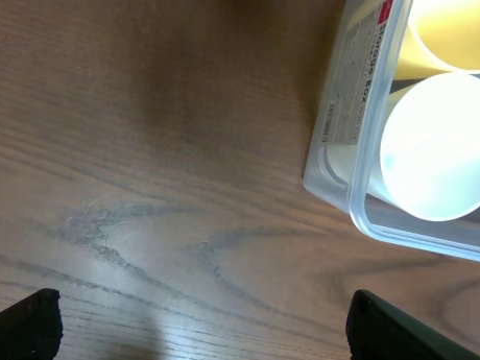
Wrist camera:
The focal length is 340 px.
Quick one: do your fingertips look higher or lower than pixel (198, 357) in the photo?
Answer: Higher.
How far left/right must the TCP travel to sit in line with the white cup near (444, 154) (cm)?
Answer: 13.5 cm right.
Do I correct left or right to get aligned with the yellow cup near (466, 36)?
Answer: Right.
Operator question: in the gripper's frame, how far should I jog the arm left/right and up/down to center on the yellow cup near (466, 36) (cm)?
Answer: 15.3 cm right / 6.8 cm up.
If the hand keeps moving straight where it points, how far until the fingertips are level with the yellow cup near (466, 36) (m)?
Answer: 0.142 m.
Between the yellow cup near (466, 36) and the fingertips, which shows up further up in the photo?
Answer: The yellow cup near (466, 36).
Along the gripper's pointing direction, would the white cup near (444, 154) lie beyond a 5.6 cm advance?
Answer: Yes.
